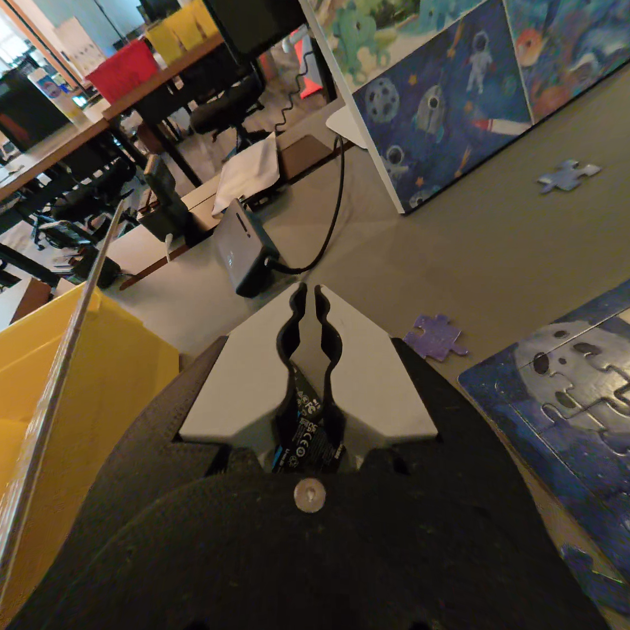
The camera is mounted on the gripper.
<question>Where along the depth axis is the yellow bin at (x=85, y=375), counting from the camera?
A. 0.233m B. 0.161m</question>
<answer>B</answer>
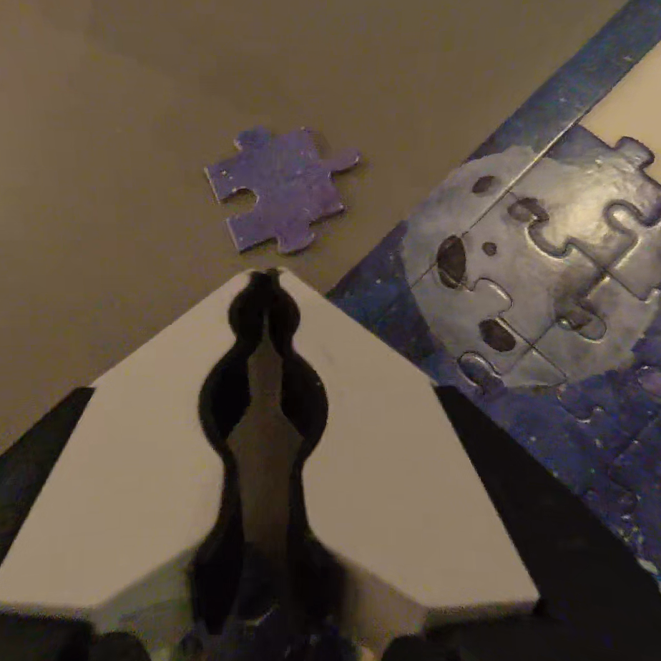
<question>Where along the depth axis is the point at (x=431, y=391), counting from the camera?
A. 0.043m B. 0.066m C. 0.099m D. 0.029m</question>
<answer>C</answer>
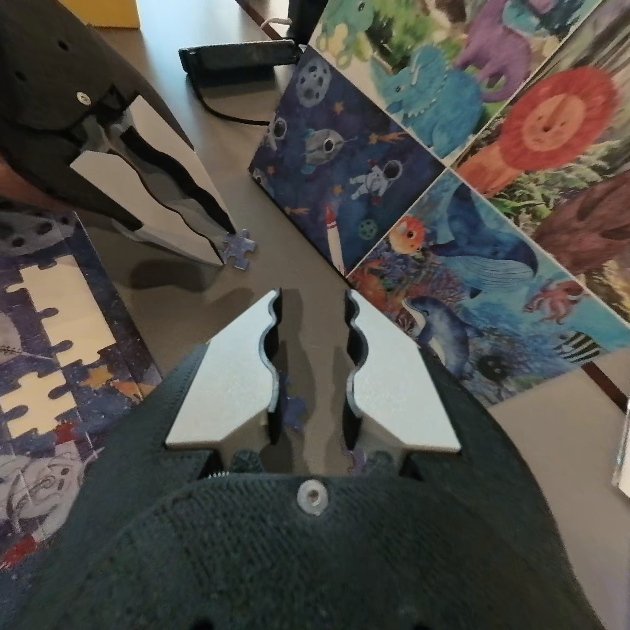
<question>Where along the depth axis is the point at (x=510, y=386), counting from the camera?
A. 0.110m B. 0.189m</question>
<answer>B</answer>
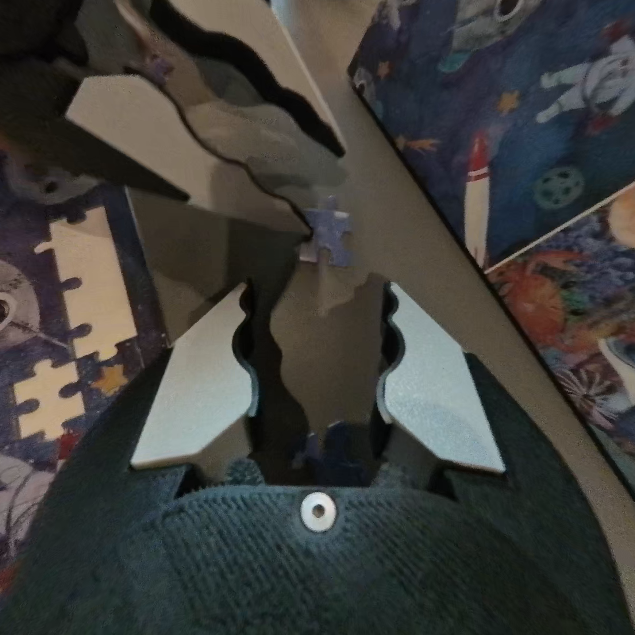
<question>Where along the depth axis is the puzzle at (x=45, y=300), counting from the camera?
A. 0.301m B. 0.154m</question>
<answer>B</answer>
